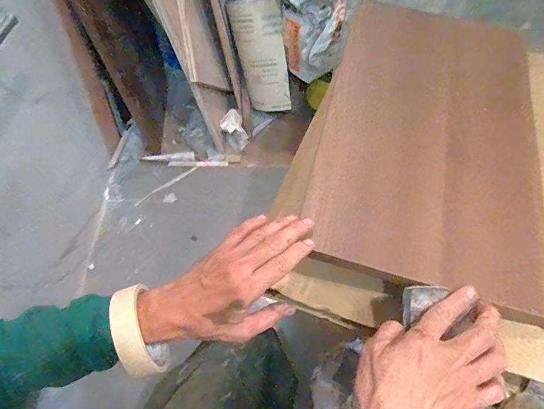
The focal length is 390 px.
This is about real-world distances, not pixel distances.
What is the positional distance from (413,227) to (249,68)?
3.057 ft

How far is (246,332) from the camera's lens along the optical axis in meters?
0.38

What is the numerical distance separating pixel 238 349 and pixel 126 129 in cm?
80.3

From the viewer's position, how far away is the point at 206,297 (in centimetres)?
36.1

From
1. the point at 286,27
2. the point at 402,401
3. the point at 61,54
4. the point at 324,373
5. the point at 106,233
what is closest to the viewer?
the point at 402,401

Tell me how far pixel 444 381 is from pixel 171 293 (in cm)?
25.5

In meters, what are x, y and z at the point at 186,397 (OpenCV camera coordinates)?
(-0.133, 0.299, 0.590)

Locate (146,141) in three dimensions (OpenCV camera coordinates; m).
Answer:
(-0.403, -0.201, 1.236)

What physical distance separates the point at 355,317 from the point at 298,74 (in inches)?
35.43

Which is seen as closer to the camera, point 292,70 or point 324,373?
point 324,373

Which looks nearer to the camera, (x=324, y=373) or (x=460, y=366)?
(x=460, y=366)

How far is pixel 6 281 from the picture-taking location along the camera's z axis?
0.63 meters

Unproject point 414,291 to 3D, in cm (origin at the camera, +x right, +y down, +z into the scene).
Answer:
(14.1, 8.7, 39.4)

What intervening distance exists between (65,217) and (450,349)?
2.808 ft

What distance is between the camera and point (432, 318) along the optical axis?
376mm

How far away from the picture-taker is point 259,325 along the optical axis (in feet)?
1.27

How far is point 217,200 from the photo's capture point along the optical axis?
1.14m

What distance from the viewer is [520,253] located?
1.422ft

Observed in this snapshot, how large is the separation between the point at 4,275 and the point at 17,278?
1.60 inches

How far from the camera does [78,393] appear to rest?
30.76 inches

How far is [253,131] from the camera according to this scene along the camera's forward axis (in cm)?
127.3

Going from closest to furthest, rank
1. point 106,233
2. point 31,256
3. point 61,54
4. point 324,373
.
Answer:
point 324,373 < point 31,256 < point 61,54 < point 106,233
